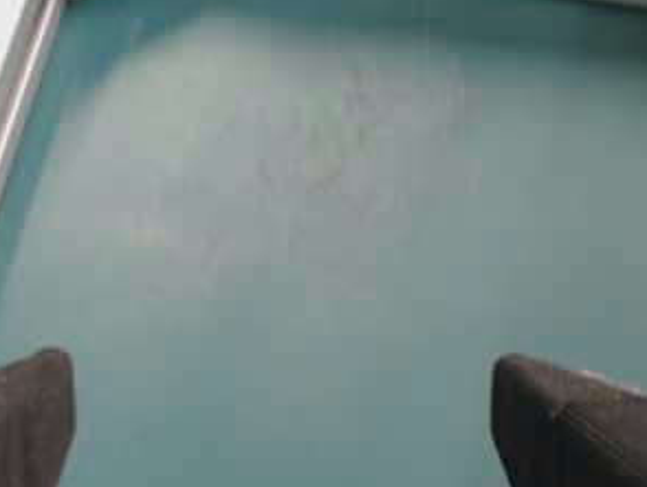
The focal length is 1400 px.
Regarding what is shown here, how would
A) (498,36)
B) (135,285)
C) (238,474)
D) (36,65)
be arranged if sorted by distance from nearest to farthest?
1. (238,474)
2. (135,285)
3. (36,65)
4. (498,36)

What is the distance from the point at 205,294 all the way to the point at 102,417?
3.7cm

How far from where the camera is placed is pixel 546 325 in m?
0.306

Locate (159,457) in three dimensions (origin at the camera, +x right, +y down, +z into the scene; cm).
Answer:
(-3.3, 4.3, 28.0)

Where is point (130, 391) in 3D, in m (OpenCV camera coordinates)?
(-0.040, 0.031, 0.288)

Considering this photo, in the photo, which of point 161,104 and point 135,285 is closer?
point 135,285

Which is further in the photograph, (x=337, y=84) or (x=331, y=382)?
(x=337, y=84)

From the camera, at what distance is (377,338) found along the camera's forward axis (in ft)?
0.987

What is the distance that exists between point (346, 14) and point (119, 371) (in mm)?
115

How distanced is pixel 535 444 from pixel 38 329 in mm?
168

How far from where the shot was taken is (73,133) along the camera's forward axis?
325 mm

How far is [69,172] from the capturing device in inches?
12.54

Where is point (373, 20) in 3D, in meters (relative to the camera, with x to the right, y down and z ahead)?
(0.012, -0.055, 0.353)

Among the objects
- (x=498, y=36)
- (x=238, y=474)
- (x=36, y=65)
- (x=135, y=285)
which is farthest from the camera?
(x=498, y=36)

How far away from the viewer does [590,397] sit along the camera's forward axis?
0.459 feet

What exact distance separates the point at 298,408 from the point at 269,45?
10.0 centimetres

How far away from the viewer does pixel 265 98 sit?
1.102 ft

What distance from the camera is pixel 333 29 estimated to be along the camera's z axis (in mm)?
350

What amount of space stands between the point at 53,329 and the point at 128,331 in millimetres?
16

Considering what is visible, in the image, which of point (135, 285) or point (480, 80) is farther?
point (480, 80)

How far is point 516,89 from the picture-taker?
1.128 ft

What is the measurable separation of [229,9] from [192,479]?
128 mm

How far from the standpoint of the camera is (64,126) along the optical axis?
0.326m
